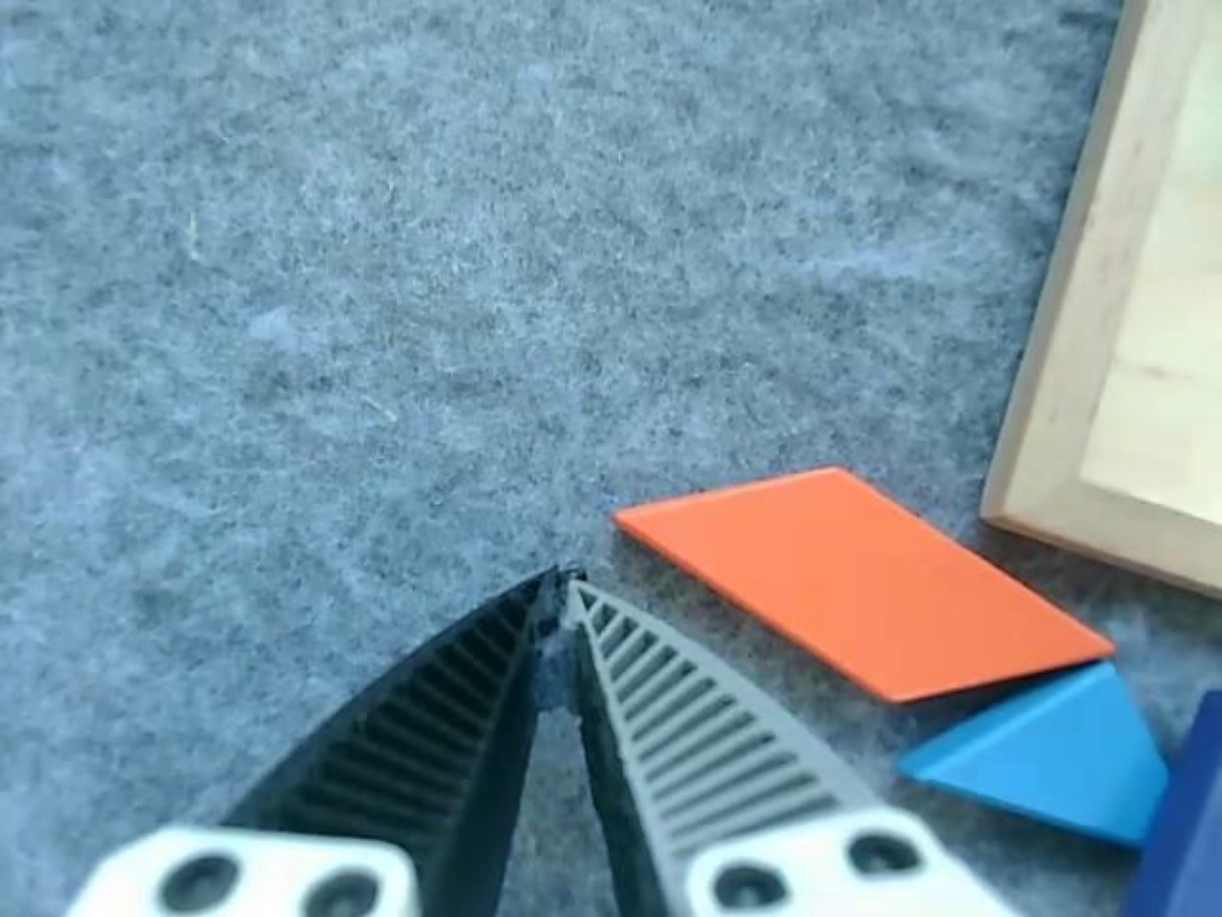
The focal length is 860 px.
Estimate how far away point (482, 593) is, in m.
0.131
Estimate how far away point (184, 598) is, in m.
0.130
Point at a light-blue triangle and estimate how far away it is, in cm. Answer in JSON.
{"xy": [1051, 757], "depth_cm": 12.2}
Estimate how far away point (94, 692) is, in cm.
12.9
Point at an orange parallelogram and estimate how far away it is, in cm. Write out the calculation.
Pixel: (842, 575)
Opposite edges: (817, 656), (910, 512)
Apparent span = √((910 - 817)² + (656 - 512)²) = 171 px
Physical span ≈ 2.5 cm
Depth = focal length · physical span / apparent span = 860 · 2.5 / 171 = 12.6 cm
